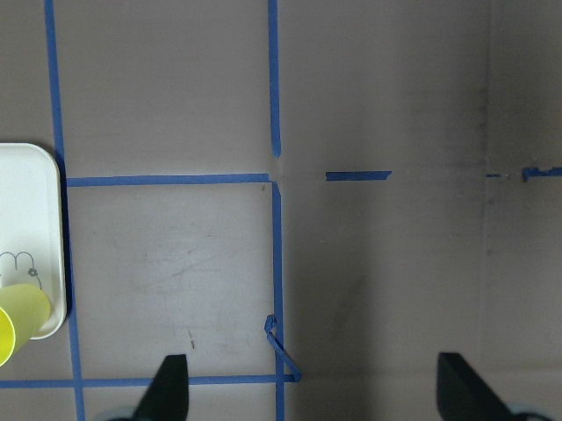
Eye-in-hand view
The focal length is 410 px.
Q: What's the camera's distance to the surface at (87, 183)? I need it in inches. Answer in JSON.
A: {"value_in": 17.9}
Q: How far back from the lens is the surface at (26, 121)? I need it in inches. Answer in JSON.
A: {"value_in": 17.6}
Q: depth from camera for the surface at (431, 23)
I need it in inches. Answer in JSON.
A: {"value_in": 17.3}
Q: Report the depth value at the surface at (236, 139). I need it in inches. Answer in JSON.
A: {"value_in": 17.8}
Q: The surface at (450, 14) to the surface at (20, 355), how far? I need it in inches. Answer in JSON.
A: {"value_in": 24.6}
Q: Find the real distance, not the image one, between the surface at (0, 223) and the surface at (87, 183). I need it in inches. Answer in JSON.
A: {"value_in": 4.3}
